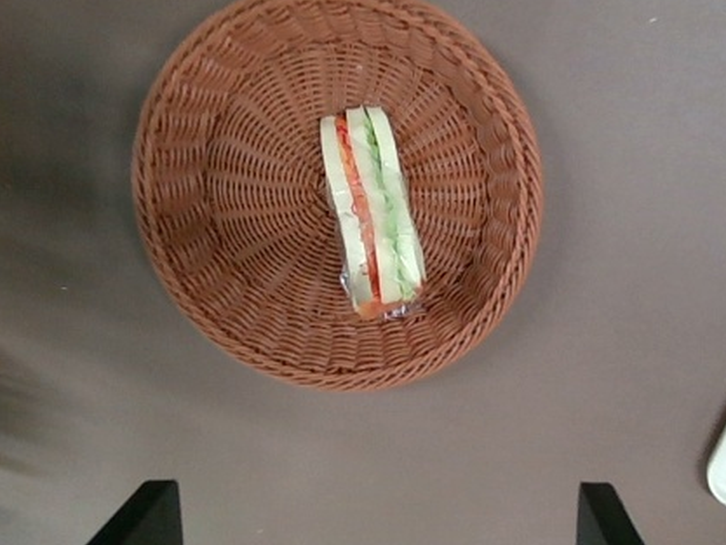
The basket at x=232, y=286 and the sandwich at x=371, y=209 differ in depth, and the closer of them is the sandwich.
The camera is separated from point x=436, y=0 by 48.0 centimetres.
The distance between the camera and point x=721, y=103 comes out to 46.5 centimetres.
Point x=127, y=389 appears at a camera distance of 61.5 centimetres.
The distance between the lens and point x=416, y=138 is 49.6 centimetres.
The distance between the lens and point x=228, y=267 is 55.0 centimetres.
From where the picture was taken, point x=268, y=235 is about 53.9 centimetres away.
